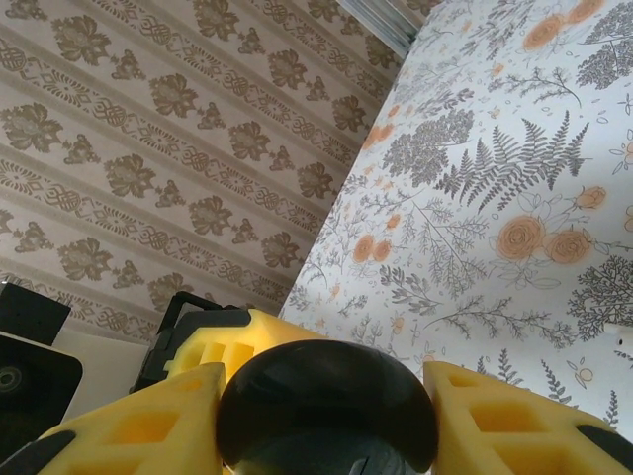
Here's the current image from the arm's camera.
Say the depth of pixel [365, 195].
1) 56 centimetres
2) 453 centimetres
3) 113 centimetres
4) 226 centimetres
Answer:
1) 56 centimetres
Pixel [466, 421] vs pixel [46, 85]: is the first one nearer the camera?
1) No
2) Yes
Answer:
2) Yes
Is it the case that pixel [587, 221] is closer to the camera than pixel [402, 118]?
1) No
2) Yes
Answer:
2) Yes
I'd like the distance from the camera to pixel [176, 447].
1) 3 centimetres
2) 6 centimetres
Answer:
2) 6 centimetres
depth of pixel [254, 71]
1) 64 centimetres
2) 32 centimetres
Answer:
1) 64 centimetres
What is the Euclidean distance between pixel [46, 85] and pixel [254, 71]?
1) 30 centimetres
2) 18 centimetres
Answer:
1) 30 centimetres
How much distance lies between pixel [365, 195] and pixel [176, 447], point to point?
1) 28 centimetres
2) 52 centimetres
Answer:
2) 52 centimetres
